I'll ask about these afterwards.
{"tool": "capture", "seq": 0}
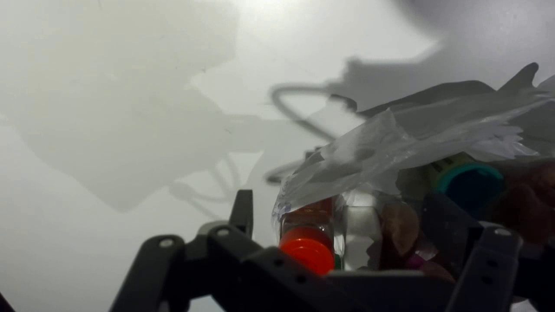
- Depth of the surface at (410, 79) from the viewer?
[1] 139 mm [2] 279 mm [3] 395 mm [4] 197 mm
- 2
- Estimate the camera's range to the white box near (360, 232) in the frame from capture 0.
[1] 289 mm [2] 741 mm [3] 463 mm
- 1
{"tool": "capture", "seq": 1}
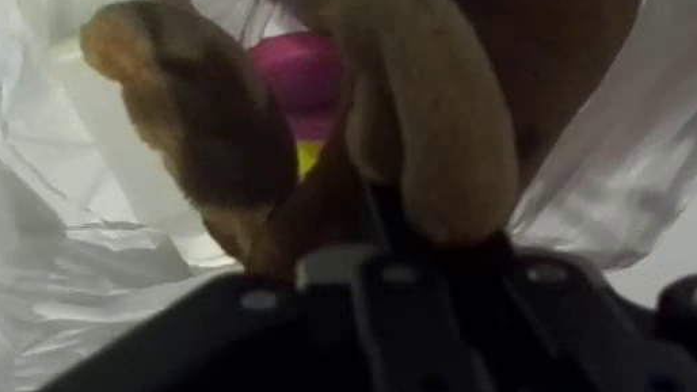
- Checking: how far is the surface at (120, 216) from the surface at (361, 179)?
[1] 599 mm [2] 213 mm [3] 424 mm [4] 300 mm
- 2
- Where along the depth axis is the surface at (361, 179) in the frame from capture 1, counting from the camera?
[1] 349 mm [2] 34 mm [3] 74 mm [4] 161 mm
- 4
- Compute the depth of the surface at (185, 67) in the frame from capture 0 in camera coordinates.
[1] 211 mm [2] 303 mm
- 2
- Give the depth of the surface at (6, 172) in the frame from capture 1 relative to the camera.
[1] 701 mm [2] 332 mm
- 2
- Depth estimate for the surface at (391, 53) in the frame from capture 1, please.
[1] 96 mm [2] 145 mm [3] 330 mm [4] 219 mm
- 2
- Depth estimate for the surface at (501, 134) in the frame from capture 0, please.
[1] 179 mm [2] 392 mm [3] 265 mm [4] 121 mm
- 3
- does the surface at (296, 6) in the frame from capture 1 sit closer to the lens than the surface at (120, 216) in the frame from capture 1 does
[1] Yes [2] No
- 1
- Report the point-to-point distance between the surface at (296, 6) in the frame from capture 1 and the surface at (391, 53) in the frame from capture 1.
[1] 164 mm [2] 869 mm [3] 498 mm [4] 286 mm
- 1
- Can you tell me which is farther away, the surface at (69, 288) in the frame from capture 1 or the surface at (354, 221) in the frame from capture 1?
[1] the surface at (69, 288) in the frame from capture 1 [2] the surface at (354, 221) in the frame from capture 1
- 1
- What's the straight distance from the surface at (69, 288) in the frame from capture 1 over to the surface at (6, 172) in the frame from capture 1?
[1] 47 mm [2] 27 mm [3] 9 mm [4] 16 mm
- 1
